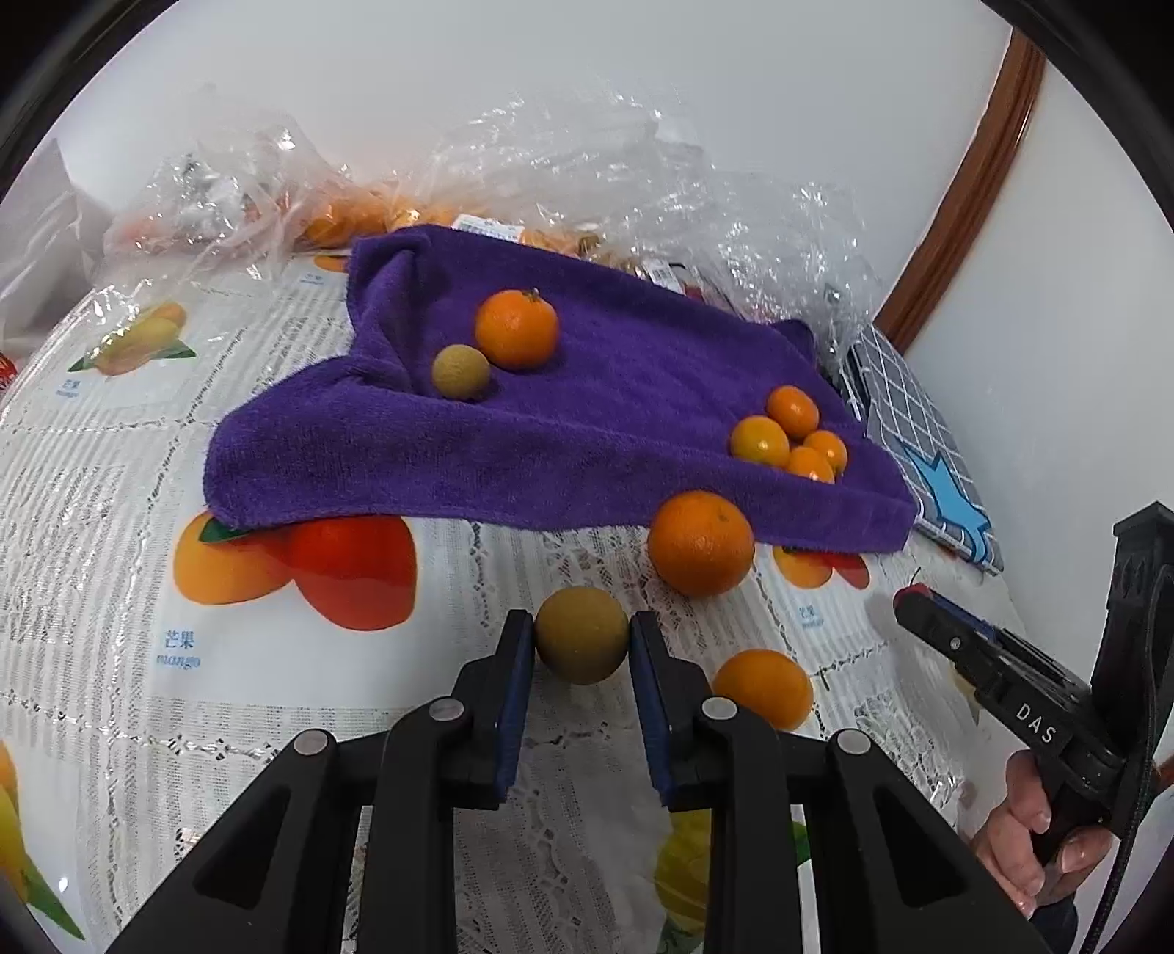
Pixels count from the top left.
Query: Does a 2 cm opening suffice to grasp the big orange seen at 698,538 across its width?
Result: Nope.
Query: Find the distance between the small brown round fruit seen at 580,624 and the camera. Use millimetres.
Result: 112 mm or so.
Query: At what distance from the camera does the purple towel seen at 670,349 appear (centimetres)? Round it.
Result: I'd say 31 cm.
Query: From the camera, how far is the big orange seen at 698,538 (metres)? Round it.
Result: It's roughly 0.15 m from the lens.
